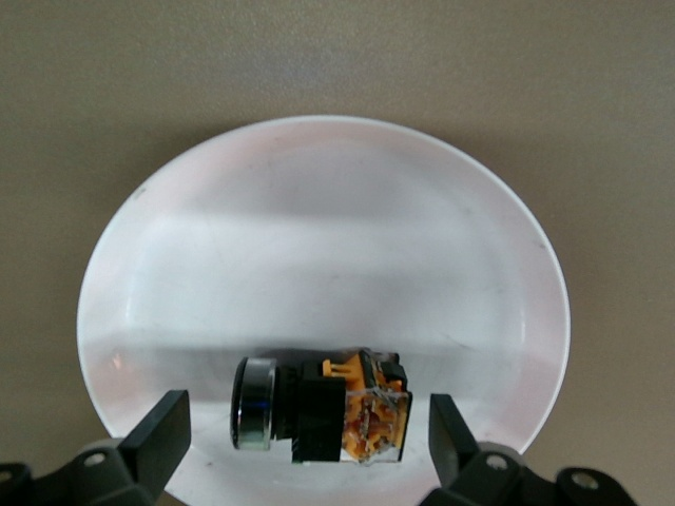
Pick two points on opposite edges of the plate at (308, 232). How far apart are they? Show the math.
Physical size: about 17.6 cm
Edges: (78, 310), (567, 310)
Size in pixels = 567 - 78 = 489 px
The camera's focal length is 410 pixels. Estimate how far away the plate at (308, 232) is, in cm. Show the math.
Distance = focal length * physical size / size in pixels = 410 * 17.6 / 489 = 14.8 cm
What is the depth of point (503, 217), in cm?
14.5
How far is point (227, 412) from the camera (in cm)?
18.4
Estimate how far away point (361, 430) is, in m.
0.155
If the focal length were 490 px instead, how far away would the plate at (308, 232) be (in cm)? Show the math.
Distance = focal length * physical size / size in pixels = 490 * 17.6 / 489 = 17.6 cm
